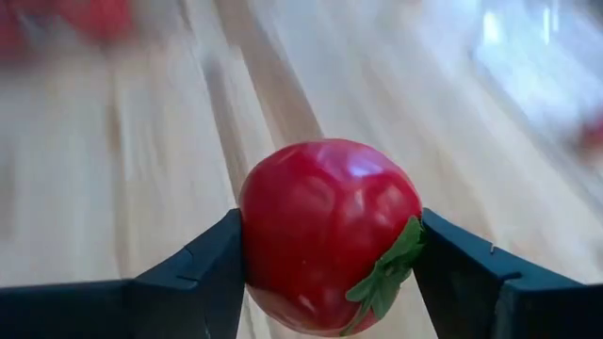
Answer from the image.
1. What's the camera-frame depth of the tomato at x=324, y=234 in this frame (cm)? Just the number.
8.2
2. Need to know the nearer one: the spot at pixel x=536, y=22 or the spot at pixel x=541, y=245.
spot at pixel x=541, y=245
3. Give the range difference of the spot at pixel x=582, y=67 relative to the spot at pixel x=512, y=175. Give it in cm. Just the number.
3.7
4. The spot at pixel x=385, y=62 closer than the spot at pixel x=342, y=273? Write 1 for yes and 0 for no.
0
